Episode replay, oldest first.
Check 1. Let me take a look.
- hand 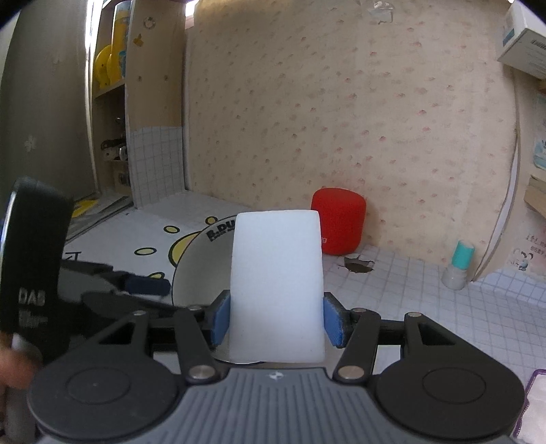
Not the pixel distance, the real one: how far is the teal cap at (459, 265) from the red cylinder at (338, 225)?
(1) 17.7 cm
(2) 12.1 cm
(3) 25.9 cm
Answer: 1
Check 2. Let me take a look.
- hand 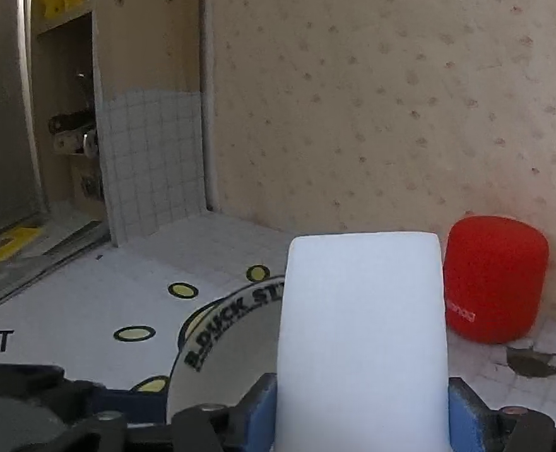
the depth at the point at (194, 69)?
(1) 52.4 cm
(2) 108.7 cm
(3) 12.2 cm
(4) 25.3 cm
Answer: 1
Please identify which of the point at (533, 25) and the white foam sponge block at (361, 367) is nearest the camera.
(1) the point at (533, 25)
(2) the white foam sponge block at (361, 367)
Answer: 2
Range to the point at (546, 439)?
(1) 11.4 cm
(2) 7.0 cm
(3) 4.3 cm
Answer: 2
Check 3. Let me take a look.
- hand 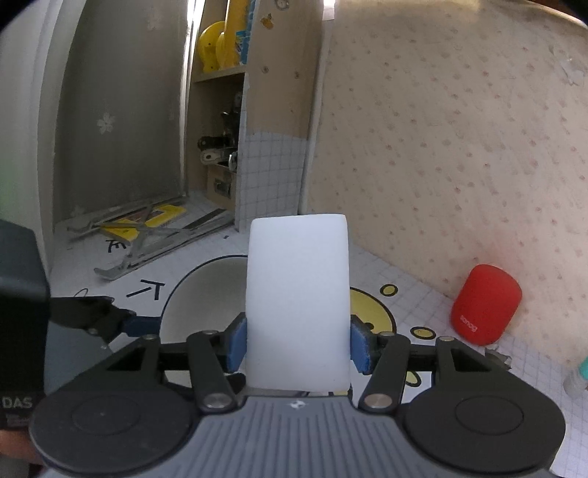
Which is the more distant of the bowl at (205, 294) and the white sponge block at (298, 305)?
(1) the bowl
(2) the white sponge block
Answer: 1
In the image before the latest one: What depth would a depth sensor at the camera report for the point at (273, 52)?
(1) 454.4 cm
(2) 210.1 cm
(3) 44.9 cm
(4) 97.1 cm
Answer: 3
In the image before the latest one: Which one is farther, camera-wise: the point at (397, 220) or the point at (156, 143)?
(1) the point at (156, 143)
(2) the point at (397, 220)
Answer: 1
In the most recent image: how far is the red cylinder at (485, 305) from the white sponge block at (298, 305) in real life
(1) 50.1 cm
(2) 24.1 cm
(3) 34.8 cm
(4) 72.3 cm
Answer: 2
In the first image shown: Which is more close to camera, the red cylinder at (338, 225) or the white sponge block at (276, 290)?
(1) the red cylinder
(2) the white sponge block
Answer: 2
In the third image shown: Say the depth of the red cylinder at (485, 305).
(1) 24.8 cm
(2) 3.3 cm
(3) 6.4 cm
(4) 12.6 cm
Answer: 1
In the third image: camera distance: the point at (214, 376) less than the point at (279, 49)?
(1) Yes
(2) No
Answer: 1
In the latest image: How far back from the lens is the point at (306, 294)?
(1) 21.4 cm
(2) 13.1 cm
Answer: 2
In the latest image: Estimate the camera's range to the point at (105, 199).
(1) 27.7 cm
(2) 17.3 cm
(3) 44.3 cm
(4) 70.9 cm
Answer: 3
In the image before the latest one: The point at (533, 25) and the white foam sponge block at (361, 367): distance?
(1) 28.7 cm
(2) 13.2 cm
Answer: 1
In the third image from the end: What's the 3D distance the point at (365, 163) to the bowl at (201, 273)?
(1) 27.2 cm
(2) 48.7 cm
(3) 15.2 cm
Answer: 1
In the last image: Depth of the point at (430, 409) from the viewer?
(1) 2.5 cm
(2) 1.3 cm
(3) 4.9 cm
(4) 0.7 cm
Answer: 3
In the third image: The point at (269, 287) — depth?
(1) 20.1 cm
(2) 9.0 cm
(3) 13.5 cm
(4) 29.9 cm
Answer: 3
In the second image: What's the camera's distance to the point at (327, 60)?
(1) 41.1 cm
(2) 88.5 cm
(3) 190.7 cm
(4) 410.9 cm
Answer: 1
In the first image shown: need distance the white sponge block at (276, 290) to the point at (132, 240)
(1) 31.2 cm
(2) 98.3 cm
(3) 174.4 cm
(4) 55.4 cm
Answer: 1
